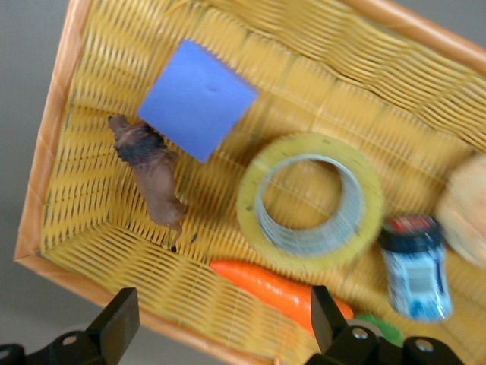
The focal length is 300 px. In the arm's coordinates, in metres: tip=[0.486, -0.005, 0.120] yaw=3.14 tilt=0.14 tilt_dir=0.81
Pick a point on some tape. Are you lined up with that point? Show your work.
Tape: pixel (328, 245)
Spot straight below the gripper: (239, 237)
Offset right in the picture ≈ 0.072 m
Offset up in the picture ≈ -0.009 m
Picture right, in the arm's axes = (cos(yaw), sin(yaw)) = (cos(3.14), sin(3.14)) = (-1.000, 0.002)
Picture up, in the arm's axes = (-sin(yaw), cos(yaw)) = (-0.002, -1.000)
Move = offset right × picture right + offset up × picture up = 0.072 × (-1.000, 0.002) + (-0.009) × (-0.002, -1.000) = (-0.072, 0.009) m
New position = tip + move = (0.486, -0.005) + (-0.072, 0.009) = (0.414, 0.004) m
Length of the move = √((-0.072)² + 0.009²) = 0.073 m
Lined up (within 0.02 m)? 0.073 ≥ 0.02, so no
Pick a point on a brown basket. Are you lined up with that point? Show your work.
Brown basket: pixel (399, 94)
Spot straight below the gripper: (239, 237)
Offset right in the picture ≈ 0.126 m
Offset up in the picture ≈ 0.111 m
Picture right, in the arm's axes = (cos(yaw), sin(yaw)) = (cos(3.14), sin(3.14)) = (-1.000, 0.002)
Picture up, in the arm's axes = (-sin(yaw), cos(yaw)) = (-0.002, -1.000)
Move = offset right × picture right + offset up × picture up = 0.126 × (-1.000, 0.002) + 0.111 × (-0.002, -1.000) = (-0.126, -0.111) m
New position = tip + move = (0.486, -0.005) + (-0.126, -0.111) = (0.360, -0.116) m
Length of the move = √((-0.126)² + (-0.111)²) = 0.168 m
Lined up (within 0.02 m)? 0.168 ≥ 0.02, so no
